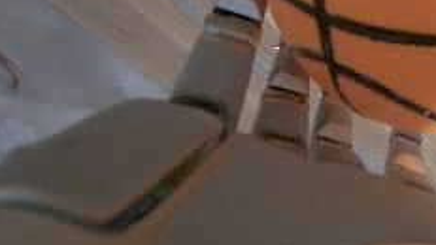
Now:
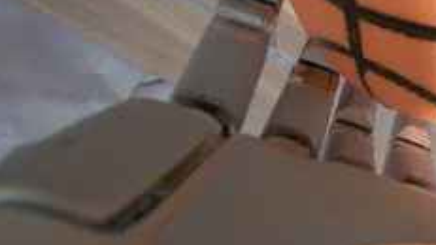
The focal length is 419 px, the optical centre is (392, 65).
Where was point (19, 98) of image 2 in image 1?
[44, 103]
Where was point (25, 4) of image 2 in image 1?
[64, 14]
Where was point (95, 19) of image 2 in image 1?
[125, 36]
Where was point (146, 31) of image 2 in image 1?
[171, 53]
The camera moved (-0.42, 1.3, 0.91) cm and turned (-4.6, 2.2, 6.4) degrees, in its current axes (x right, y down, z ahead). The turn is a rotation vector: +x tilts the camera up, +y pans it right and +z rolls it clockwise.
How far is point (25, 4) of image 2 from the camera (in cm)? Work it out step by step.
Match in image 1: (64, 14)
Lens distortion: small, but non-square pixels can throw off triangulation
Depth ≈ 50.5 cm
